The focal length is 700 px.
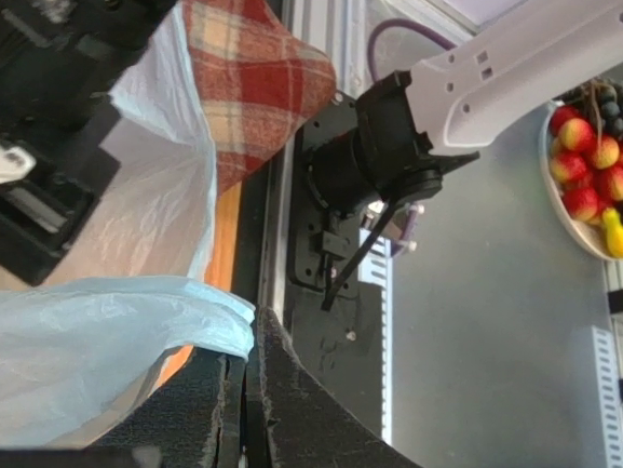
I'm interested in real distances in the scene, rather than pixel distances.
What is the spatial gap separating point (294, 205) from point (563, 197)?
417 millimetres

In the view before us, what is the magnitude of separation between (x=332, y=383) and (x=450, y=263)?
21.0 cm

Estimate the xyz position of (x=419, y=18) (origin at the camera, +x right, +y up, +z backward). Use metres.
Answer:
(0.119, 0.241, -0.799)

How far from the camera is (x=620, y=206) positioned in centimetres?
85.1

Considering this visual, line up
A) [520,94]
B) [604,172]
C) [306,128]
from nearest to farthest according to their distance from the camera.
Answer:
[520,94] → [306,128] → [604,172]

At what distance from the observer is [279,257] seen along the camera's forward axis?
1.824 feet

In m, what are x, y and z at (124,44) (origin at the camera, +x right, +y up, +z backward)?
(-0.058, 0.059, -0.213)

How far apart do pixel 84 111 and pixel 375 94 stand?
1.043ft

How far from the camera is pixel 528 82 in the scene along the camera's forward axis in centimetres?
42.2

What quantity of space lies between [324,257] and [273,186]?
0.072m

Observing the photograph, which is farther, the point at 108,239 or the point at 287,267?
the point at 287,267

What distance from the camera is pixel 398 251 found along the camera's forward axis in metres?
0.656

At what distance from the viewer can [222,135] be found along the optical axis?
20.06 inches

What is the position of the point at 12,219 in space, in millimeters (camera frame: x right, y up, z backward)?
(-95, 4, -214)

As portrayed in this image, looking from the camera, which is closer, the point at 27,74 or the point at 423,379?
the point at 27,74

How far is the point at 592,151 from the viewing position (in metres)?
0.836

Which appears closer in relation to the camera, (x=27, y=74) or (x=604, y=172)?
(x=27, y=74)

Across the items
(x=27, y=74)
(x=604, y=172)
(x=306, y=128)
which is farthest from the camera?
(x=604, y=172)

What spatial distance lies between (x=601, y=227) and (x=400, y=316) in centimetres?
36.5

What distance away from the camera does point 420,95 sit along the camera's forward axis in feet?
1.584

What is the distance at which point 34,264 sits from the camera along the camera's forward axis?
217 mm

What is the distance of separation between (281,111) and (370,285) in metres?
0.177

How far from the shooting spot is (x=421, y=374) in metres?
0.627
